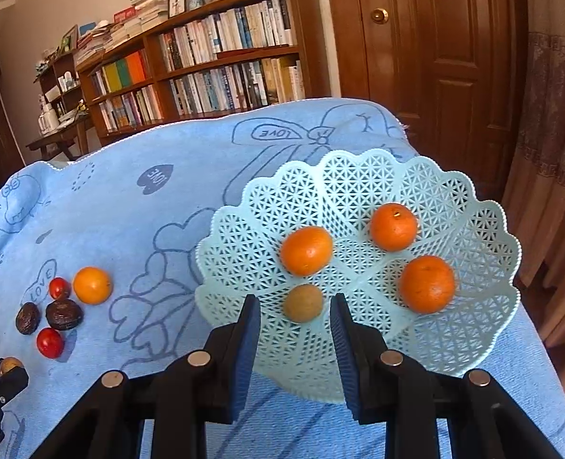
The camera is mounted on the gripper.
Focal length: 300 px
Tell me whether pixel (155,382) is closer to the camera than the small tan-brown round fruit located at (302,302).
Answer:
Yes.
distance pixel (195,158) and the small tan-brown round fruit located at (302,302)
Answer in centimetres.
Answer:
That's roughly 32.1 cm.
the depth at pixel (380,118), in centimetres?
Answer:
The camera is 41.1 cm from pixel (380,118).
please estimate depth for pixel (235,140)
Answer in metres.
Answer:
Pixel (235,140) sits about 0.453 m away.
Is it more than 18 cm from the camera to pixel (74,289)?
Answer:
Yes.
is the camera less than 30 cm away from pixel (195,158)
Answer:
No.
